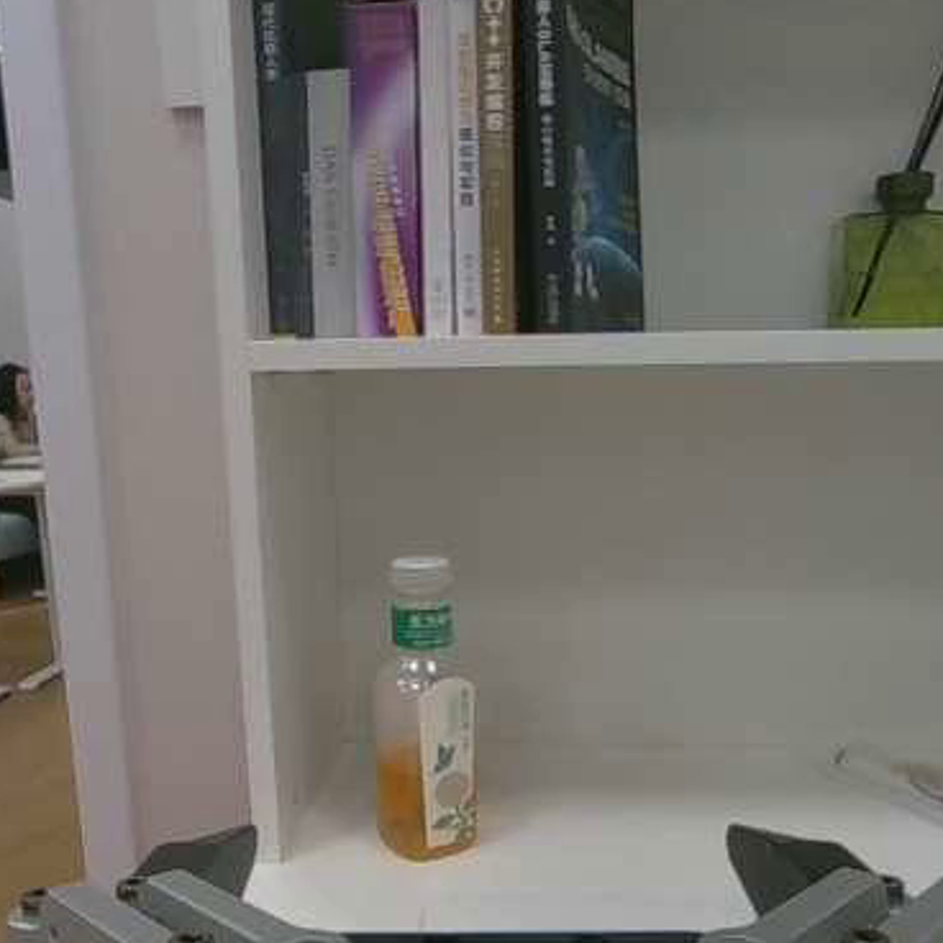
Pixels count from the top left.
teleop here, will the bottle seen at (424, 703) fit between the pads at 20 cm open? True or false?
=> True.
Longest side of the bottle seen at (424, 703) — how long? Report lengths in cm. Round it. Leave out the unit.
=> 20
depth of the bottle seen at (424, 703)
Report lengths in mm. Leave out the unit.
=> 660
